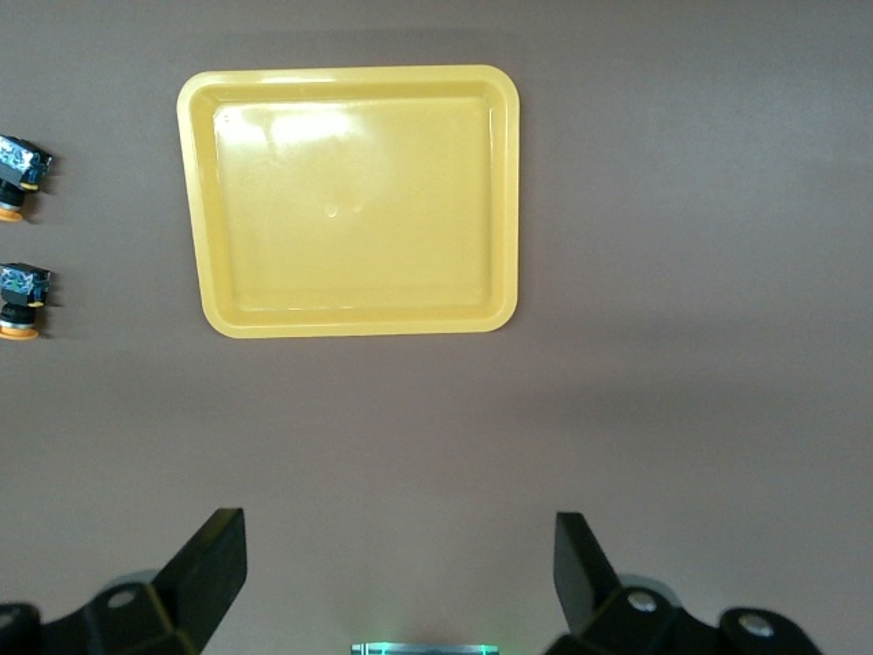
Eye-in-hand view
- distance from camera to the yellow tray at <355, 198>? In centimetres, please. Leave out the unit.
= 55.9
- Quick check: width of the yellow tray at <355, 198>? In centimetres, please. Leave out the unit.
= 33.7
